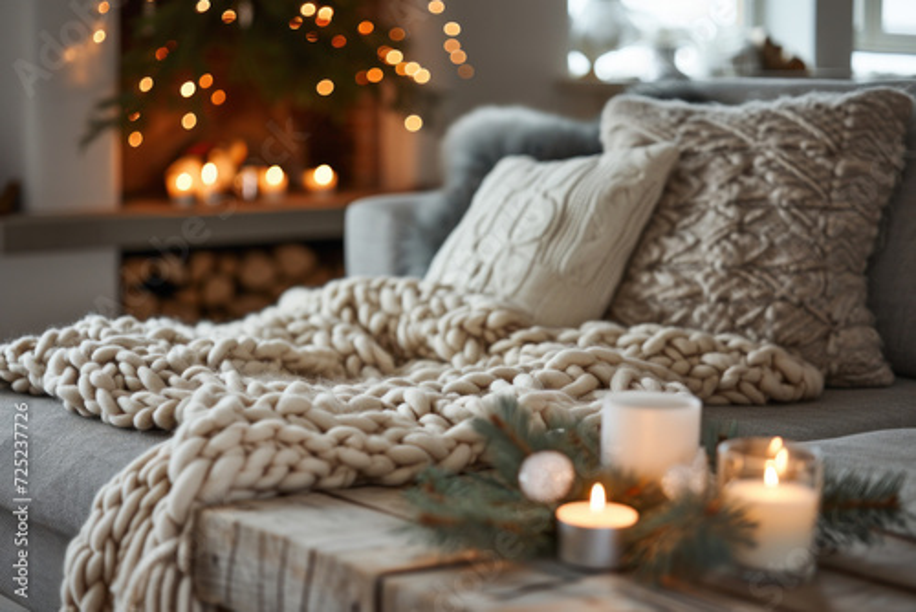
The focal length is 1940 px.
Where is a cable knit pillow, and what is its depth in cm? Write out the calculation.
Position in the image: (556, 231)
Opposite edges: (425, 279), (676, 158)
Size in the image = √((676 − 425)² + (279 − 158)²) = 279 px
True size ≈ 36.0 cm
Depth = focal length × true size / size in the image = 1940 × 36.0 / 279 = 250.3 cm
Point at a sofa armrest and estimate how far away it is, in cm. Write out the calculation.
Position in the image: (380, 233)
Opposite edges: (352, 275), (407, 193)
Size in the image = √((407 − 352)² + (275 − 193)²) = 99 px
True size ≈ 15.0 cm
Depth = focal length × true size / size in the image = 1940 × 15.0 / 99 = 293.9 cm
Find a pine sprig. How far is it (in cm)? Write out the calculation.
Position in the image: (860, 508)
Opposite edges: (817, 528), (902, 488)
Size in the image = √((902 − 817)² + (528 − 488)²) = 94 px
True size ≈ 8.1 cm
Depth = focal length × true size / size in the image = 1940 × 8.1 / 94 = 167.2 cm
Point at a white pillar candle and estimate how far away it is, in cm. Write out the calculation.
Position in the image: (649, 431)
Opposite edges: (601, 437), (698, 426)
Size in the image = √((698 − 601)² + (437 − 426)²) = 98 px
True size ≈ 8.4 cm
Depth = focal length × true size / size in the image = 1940 × 8.4 / 98 = 166.3 cm
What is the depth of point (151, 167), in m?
4.43
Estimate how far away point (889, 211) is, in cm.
248.0
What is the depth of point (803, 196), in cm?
241.1
